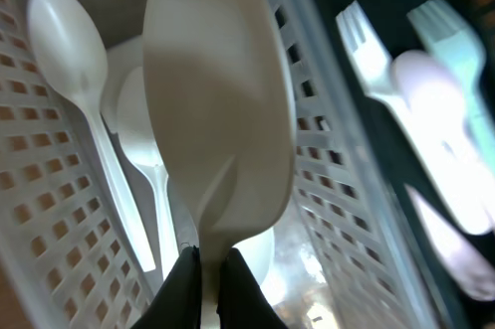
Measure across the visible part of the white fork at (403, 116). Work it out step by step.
True span ≈ 15.7 cm
Endpoints: (340, 13), (476, 234)
Span in the image = √((476 − 340)² + (234 − 13)²) = 259 px
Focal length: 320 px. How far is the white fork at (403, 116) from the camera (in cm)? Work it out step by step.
Depth = focal length × true span ÷ span in the image = 320 × 15.7 ÷ 259 = 19.4 cm
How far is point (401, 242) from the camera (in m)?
0.11
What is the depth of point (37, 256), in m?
0.11
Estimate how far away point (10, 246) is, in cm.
10.4
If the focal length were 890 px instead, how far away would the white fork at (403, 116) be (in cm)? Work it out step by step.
Depth = focal length × true span ÷ span in the image = 890 × 15.7 ÷ 259 = 53.9 cm
